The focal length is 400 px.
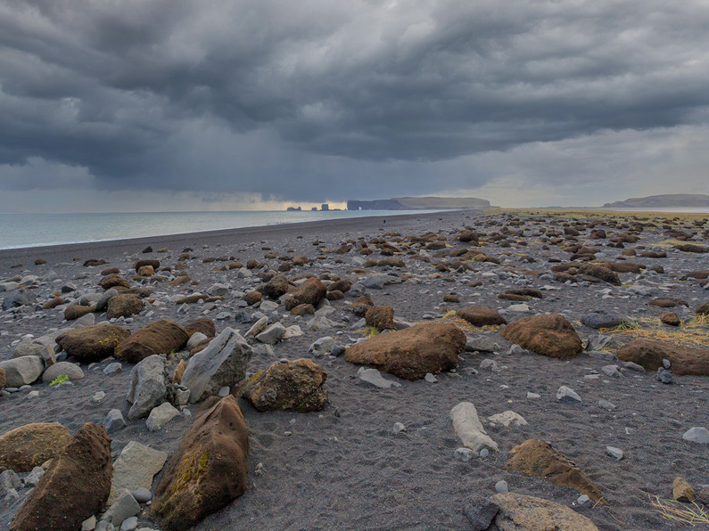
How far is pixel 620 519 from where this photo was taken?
242 cm

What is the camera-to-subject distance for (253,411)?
4288 millimetres

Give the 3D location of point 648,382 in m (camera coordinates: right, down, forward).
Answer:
(3.52, 1.41, 4.44)

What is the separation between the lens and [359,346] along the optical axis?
564 centimetres

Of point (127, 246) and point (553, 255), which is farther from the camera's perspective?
point (127, 246)

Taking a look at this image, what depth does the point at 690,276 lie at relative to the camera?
9469 mm

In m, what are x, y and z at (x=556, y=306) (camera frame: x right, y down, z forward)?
(4.21, 0.85, 7.88)

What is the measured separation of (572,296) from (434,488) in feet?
23.5

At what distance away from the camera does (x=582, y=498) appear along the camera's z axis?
2580 mm

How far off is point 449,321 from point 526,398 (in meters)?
3.01

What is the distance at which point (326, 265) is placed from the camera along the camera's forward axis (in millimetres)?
14426

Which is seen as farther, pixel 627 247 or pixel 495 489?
pixel 627 247

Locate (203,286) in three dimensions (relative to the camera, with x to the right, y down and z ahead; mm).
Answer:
(-4220, 600, 11706)

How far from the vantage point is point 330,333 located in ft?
22.3

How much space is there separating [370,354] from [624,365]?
331 cm

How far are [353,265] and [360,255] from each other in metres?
2.82

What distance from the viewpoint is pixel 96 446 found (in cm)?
324

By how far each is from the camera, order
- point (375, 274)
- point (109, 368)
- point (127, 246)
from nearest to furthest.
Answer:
point (109, 368) < point (375, 274) < point (127, 246)

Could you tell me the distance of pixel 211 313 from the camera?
8546 mm

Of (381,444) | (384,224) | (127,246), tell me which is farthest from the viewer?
(384,224)

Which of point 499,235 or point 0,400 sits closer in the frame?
point 0,400

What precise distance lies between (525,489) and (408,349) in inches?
96.6

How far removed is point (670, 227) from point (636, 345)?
27737mm
